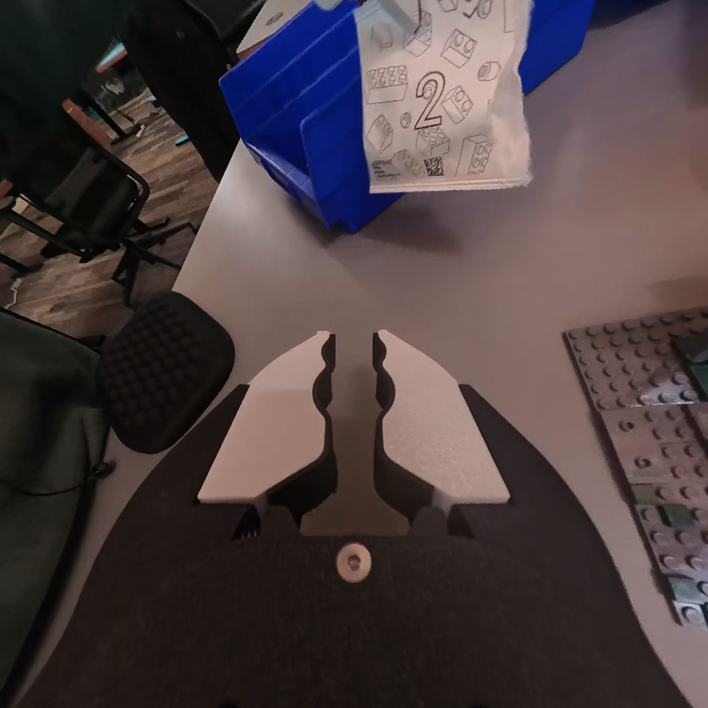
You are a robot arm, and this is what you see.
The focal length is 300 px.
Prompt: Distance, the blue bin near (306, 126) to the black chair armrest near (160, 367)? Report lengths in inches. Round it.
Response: 9

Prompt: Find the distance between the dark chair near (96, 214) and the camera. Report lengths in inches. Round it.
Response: 56

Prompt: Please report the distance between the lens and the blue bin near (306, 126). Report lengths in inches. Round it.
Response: 7

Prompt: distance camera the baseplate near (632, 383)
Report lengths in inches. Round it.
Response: 6

